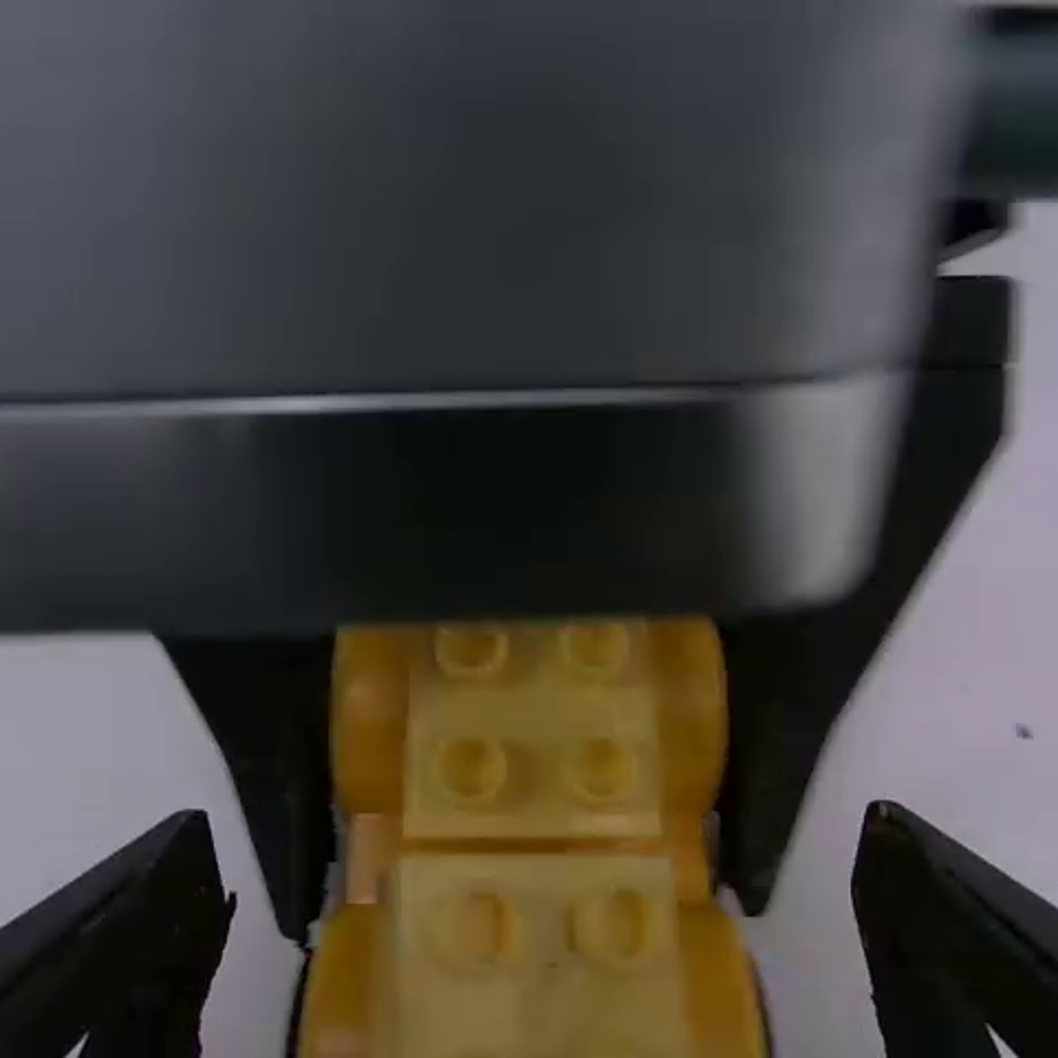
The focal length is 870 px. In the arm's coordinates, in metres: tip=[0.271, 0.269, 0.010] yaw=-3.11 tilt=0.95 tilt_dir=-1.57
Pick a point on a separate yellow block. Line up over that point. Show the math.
Separate yellow block: at (519, 957)
Spot straight below the gripper: (540, 856)
Error right in the picture ~ -0.002 m
Error up in the picture ~ -0.010 m
Picture right, in the arm's axes = (cos(yaw), sin(yaw)) = (cos(-3.11), sin(-3.11)) = (-1.000, -0.032)
Picture up, in the arm's axes = (-sin(yaw), cos(yaw)) = (0.032, -1.000)
Move = error right * picture right + error up * picture up = -0.002 * (-1.000, -0.032) + (-0.010) * (0.032, -1.000) = (0.002, 0.010) m
Target = tip + move = (0.271, 0.269) + (0.002, 0.010) = (0.273, 0.279) m
Length of the move = sqrt(0.002**2 + 0.010**2) = 0.010 m
Lined up before moving (within 0.02 m)? 0.010 < 0.02, so yes
